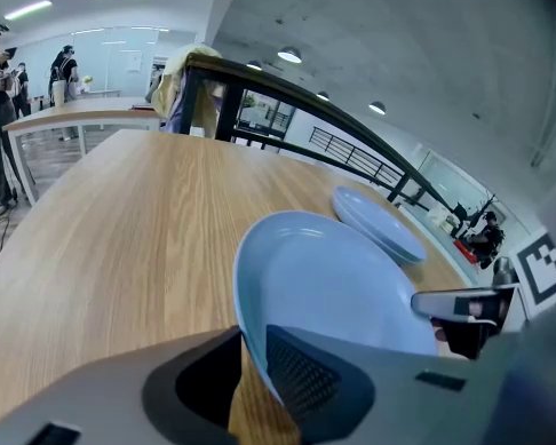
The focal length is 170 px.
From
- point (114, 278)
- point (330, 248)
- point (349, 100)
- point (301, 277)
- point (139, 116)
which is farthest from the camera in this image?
point (349, 100)

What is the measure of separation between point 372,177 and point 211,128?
3.381 ft

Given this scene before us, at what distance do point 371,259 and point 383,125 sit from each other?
6.597 metres

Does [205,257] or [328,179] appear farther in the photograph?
[328,179]

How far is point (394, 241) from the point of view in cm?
26.2

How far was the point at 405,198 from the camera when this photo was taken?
1463mm

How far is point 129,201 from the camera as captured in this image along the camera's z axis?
163 mm

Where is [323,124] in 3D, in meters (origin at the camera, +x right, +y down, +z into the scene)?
(1.850, -3.897, 6.494)

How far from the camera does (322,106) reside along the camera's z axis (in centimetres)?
66.3

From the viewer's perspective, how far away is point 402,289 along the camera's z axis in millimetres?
190

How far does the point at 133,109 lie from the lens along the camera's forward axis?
1.914 feet

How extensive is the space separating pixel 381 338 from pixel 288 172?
0.431 meters

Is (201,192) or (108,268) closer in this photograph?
(108,268)

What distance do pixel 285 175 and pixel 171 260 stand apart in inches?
14.58

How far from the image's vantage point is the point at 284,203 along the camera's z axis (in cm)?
31.3

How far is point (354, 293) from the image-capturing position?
185 millimetres

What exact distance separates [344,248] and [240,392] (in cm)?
19.8

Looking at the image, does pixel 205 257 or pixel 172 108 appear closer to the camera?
pixel 205 257

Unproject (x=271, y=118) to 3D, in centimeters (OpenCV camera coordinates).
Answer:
(-14.9, -405.8, 630.5)

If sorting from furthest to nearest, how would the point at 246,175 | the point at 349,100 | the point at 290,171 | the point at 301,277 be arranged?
the point at 349,100, the point at 290,171, the point at 246,175, the point at 301,277

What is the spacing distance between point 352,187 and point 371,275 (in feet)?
1.855

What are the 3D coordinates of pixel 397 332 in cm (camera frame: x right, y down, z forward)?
(14.2, 12.0, 15.8)

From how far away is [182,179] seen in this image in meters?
0.247
